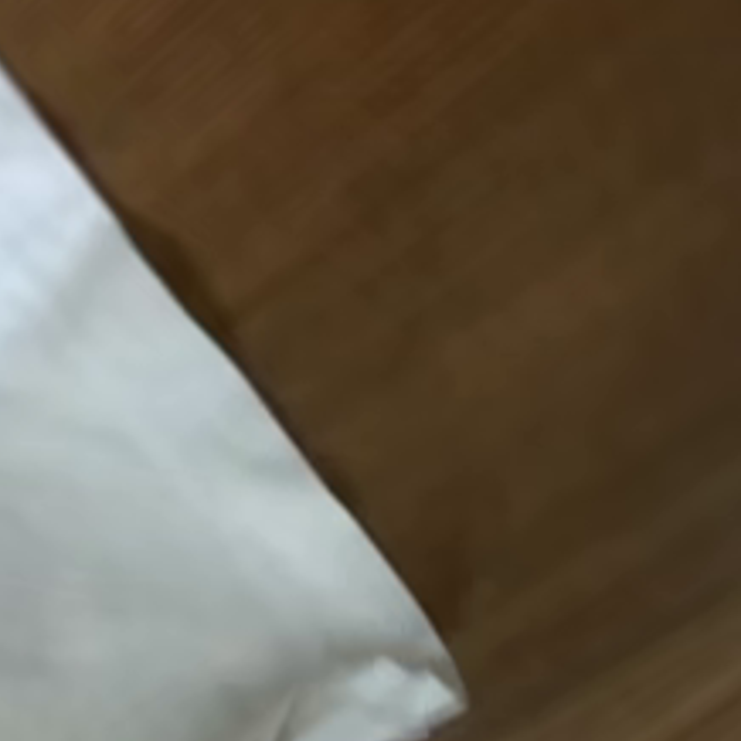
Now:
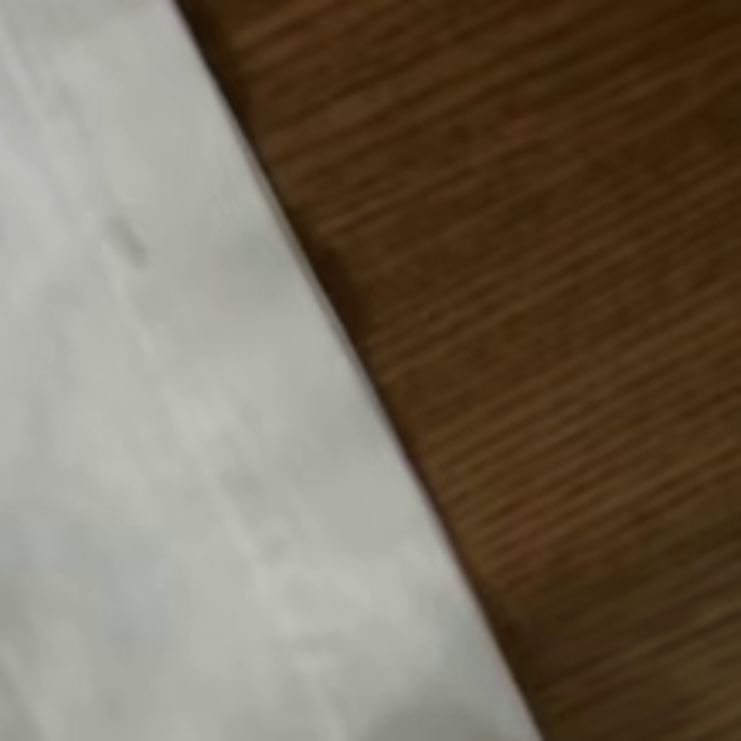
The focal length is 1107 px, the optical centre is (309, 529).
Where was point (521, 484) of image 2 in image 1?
[41, 16]
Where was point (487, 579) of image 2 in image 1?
[34, 87]
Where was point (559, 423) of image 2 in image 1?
out of view
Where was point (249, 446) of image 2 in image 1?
out of view
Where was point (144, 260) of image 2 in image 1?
out of view
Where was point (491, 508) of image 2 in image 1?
[25, 37]
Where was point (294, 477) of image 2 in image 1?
out of view
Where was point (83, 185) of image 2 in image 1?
out of view
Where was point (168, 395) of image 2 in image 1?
out of view
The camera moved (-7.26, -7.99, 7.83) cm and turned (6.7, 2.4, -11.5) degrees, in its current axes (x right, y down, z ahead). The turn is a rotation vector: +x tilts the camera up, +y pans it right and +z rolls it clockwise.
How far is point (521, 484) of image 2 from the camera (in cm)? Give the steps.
Same point in image 1: (41, 16)
Lens distortion: small
Without the rotation = (41, 16) rotated by (-6.7, -2.4, 11.5) degrees = (97, 116)
Disparity in x = 97 - 521 = -424 px
Pixels from centre = 97 - 309 = -212 px
Depth = (focal length * move right - pixels from centre * move ahead) / disparity = (1107 * (-7.26) - (-212) * 7.83) / (-424) = (-8036.82 - (-1659.96)) / (-424) = -6376.86 / (-424) = 15.0 cm
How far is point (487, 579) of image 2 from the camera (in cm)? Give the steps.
Same point in image 1: (34, 87)
Lens distortion: small
Without the rotation = (34, 87) rotated by (-6.7, -2.4, 11.5) degrees = (75, 179)
Disparity in x = 75 - 487 = -412 px
Pixels from centre = 75 - 309 = -234 px
Depth = (focal length * move right - pixels from centre * move ahead) / disparity = (1107 * (-7.26) - (-234) * 7.83) / (-412) = (-8036.82 - (-1832.22)) / (-412) = -6204.6 / (-412) = 15.1 cm
